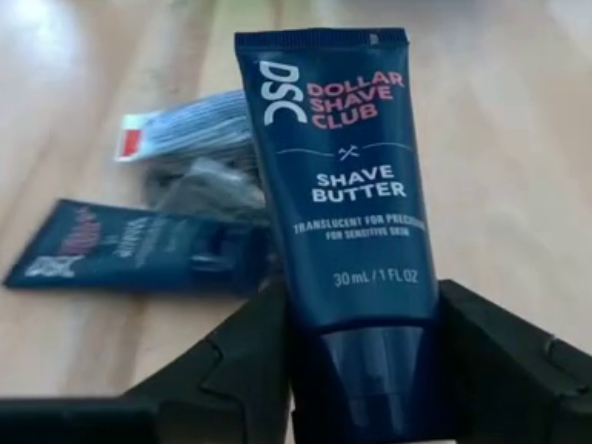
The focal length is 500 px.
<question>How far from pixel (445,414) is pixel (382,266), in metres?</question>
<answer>About 0.027 metres.</answer>
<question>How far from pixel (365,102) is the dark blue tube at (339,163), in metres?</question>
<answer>About 0.013 metres.</answer>
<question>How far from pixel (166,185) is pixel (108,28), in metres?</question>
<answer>About 0.165 metres.</answer>
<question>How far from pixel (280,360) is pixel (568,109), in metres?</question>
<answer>About 0.248 metres.</answer>
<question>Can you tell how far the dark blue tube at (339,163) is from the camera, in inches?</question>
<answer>About 3.8 inches.</answer>
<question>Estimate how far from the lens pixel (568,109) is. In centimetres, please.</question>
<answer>About 26.2 centimetres.</answer>
